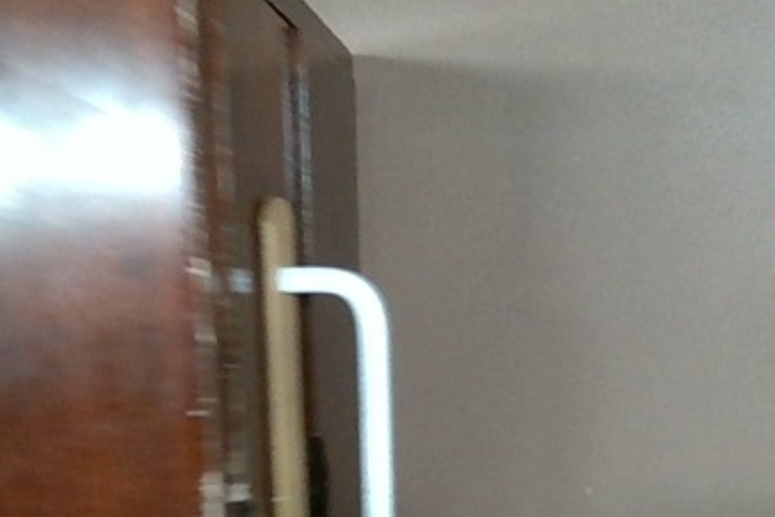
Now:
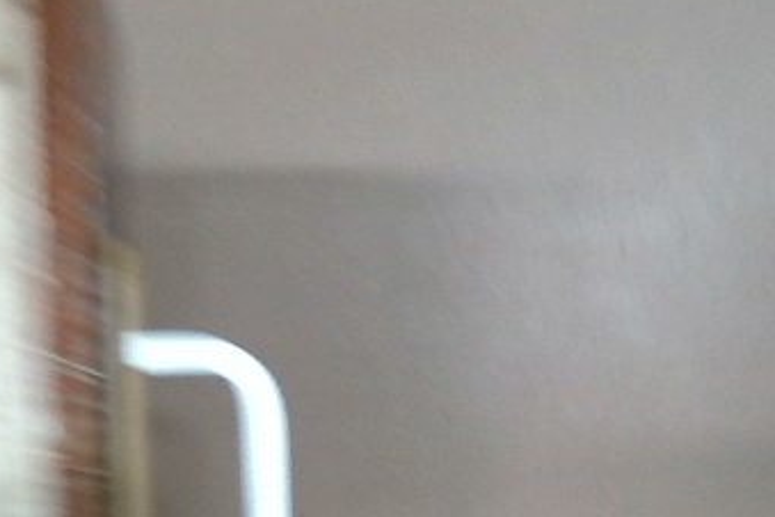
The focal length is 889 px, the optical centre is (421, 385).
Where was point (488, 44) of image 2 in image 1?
out of view
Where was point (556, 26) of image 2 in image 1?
out of view
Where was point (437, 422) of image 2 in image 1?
out of view
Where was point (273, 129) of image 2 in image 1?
out of view
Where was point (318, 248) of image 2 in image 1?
out of view
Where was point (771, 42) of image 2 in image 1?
out of view
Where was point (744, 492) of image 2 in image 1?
out of view
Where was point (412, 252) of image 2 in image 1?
out of view
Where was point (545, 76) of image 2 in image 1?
out of view
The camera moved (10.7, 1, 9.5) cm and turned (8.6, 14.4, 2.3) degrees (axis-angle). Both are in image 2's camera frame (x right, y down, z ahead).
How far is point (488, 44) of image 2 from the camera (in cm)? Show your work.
In image 1: out of view, so can't triangulate
Estimated depth ≈ 33.9 cm
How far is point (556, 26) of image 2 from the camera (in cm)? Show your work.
In image 1: out of view, so can't triangulate
Estimated depth ≈ 34.3 cm
